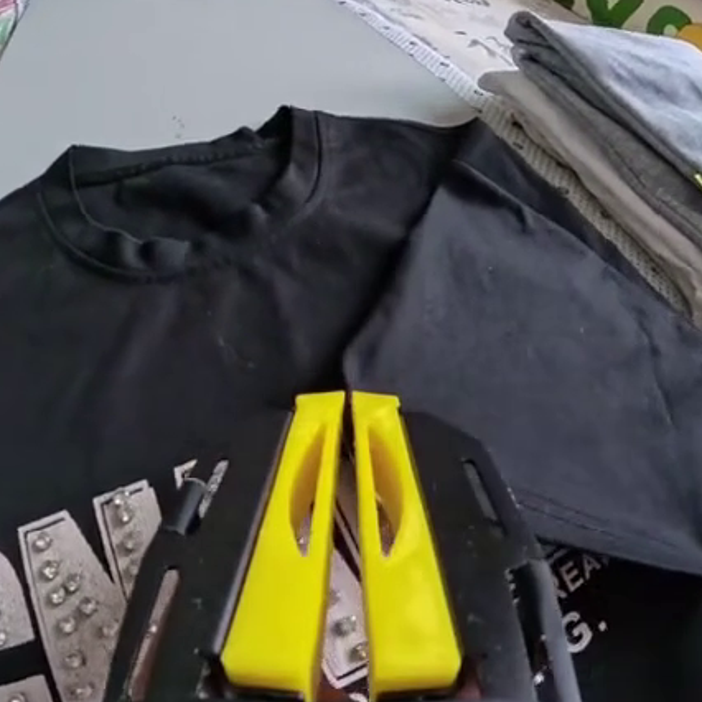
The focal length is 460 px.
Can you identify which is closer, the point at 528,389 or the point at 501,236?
the point at 528,389

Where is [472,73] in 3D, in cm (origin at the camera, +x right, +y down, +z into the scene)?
(13.6, -31.5, 46.4)

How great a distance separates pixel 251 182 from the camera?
0.290 m

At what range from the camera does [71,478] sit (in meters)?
0.176

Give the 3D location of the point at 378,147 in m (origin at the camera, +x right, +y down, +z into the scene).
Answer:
(0.020, -0.154, 0.332)

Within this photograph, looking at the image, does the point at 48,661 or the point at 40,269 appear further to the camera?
the point at 40,269

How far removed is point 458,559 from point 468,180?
0.980 feet

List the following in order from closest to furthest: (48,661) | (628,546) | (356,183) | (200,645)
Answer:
(200,645), (48,661), (628,546), (356,183)

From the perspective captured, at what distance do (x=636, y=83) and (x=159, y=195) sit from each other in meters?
0.390

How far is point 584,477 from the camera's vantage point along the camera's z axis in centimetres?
20.3

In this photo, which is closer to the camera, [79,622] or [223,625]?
[223,625]

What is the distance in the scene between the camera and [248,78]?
1.280 feet

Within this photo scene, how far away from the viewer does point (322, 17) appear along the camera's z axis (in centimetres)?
51.8

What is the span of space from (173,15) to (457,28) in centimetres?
39.8

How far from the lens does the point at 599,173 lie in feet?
1.091

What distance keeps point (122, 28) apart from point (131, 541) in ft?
1.987

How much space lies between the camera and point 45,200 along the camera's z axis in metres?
0.262

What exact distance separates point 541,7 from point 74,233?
1.071m

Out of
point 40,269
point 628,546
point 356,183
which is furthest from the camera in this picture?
point 356,183

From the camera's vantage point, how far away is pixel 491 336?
24.1 centimetres

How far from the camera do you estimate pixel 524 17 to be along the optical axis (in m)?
0.342

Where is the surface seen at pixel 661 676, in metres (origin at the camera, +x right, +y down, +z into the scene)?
(0.137, 0.138, 0.142)

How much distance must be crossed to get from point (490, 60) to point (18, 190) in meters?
0.542
